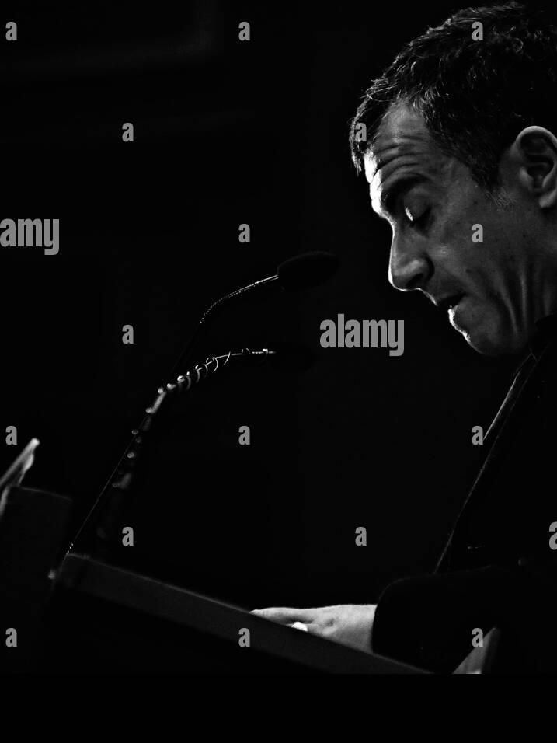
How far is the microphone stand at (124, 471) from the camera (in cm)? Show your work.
Edges: (246, 348), (68, 554)
Actual span ≈ 18.6 cm
Span in pixels = √((246 − 68)² + (554 − 348)²) = 272 px
Focal length ≈ 4130 px
Depth = focal length × actual span / span in pixels = 4130 × 18.6 / 272 = 282.4 cm
